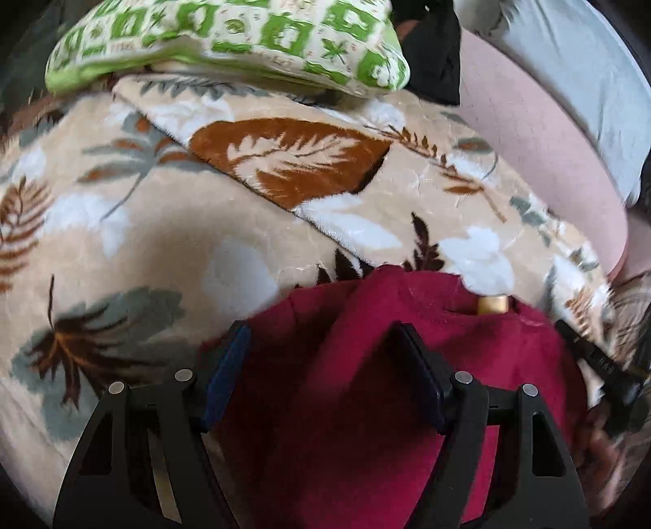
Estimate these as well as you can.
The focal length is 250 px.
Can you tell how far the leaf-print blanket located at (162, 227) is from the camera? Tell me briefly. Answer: It's 133 millimetres away.
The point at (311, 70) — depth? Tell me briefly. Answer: It's roughly 181 millimetres from the lens.
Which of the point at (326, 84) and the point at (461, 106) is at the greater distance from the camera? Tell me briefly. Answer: The point at (461, 106) sits farther back.
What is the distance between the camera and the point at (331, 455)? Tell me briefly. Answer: The point at (331, 455) sits about 82 millimetres away.
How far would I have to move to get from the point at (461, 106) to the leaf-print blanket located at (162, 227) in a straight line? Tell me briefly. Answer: approx 376 millimetres
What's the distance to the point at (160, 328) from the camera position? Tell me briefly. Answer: 108 millimetres, roughly.
